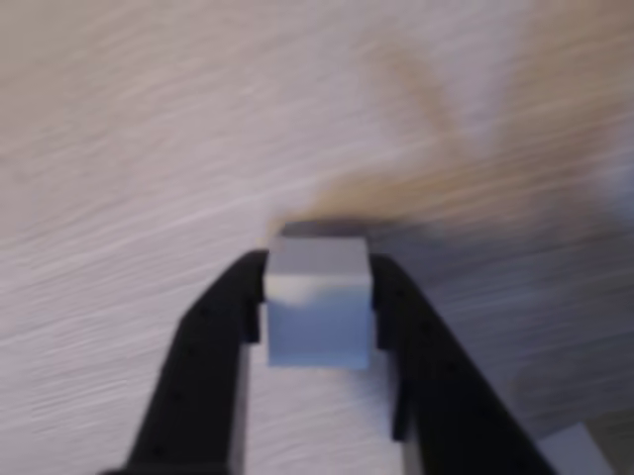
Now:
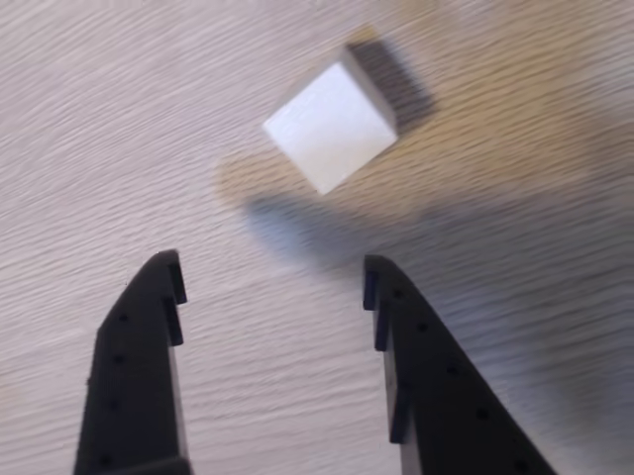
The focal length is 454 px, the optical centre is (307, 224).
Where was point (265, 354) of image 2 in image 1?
out of view
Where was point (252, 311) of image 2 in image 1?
out of view
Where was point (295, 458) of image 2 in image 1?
out of view
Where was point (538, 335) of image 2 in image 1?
out of view
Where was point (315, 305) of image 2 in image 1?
out of view
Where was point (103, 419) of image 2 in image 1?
on the gripper
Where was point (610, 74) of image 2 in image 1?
out of view
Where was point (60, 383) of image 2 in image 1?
out of view
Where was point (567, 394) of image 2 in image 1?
out of view
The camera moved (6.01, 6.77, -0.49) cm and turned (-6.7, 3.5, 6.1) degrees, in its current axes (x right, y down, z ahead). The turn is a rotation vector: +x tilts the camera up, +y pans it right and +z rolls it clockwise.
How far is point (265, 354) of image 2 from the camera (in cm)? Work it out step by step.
In image 1: out of view, so can't triangulate
Depth: about 16.3 cm
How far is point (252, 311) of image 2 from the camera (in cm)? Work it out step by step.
In image 1: out of view, so can't triangulate
Depth: about 15.9 cm
